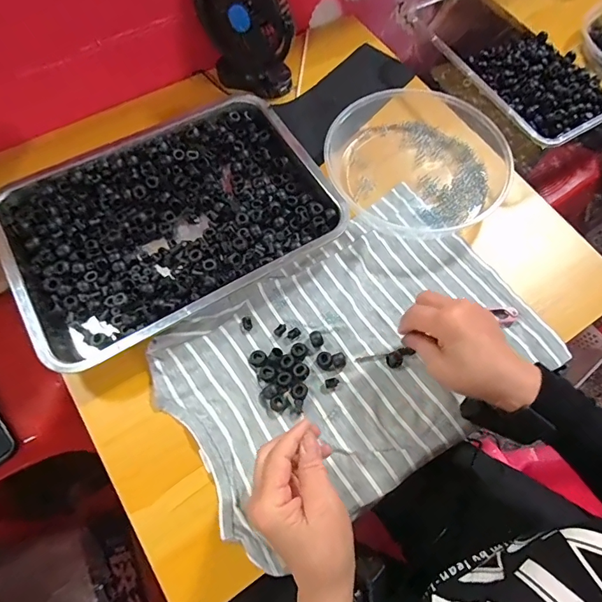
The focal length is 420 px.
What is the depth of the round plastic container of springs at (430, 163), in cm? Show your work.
Edges: (324, 166), (514, 166)
Actual size ≈ 24.0 cm
Size in pixels = 514 − 324 = 190 px
Depth = focal length × actual size ÷ size in pixels = 420 × 24.0 ÷ 190 = 53.1 cm
